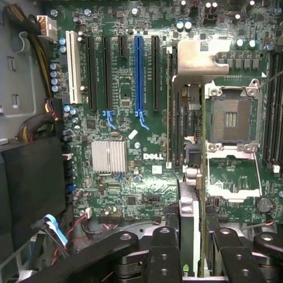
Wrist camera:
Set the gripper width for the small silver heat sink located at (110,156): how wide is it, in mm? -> Roughly 45 mm.
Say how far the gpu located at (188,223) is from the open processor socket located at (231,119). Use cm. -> Roughly 19.8 cm.
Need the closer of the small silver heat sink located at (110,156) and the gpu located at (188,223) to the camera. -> The gpu.
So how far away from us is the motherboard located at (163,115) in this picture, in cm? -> Roughly 30.2 cm.
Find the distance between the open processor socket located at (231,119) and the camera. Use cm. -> Roughly 29.8 cm.
